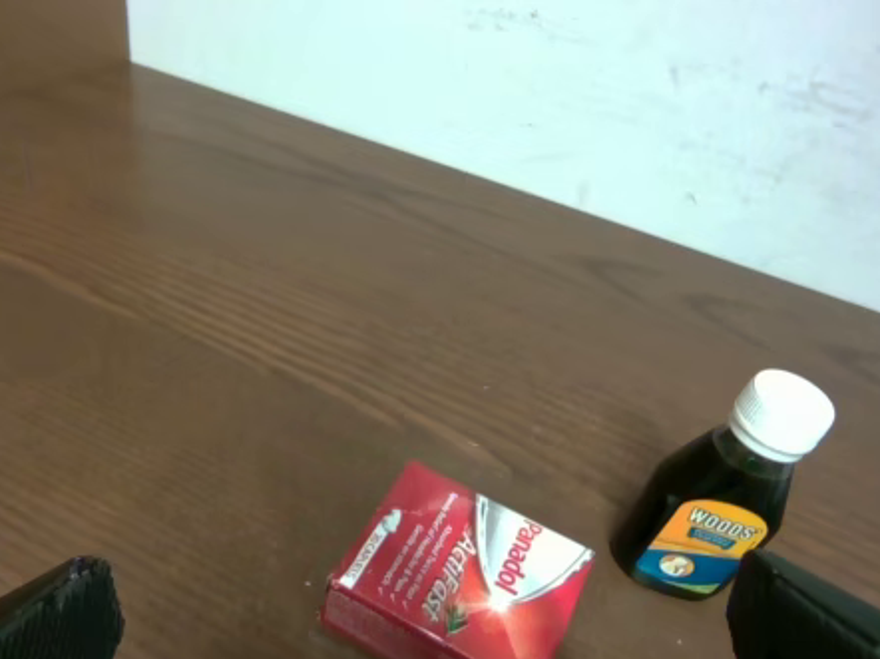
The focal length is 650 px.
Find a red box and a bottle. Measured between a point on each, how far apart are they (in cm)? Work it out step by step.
Red box: pixel (454, 584), depth ≈ 24.1 cm
Bottle: pixel (707, 514), depth ≈ 25.9 cm
Offset in the image plane ≈ 10.5 cm
Depth offset = 25.9 - 24.1 = 1.8 cm
Total distance = sqrt(offset in the image plane^2 + depth offset^2) = sqrt(10.5^2 + 1.8^2) = 10.7 cm
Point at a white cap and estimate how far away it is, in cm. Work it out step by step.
Position in the image: (783, 415)
Opposite edges: (743, 390), (819, 441)
Apparent size = sqrt((819 - 743)^2 + (441 - 390)^2) = 92 px
True size ≈ 3.1 cm
Depth = focal length * true size / apparent size = 650 * 3.1 / 92 = 21.9 cm
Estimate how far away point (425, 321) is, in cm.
42.2
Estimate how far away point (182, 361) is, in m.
0.353
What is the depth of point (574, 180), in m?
0.592
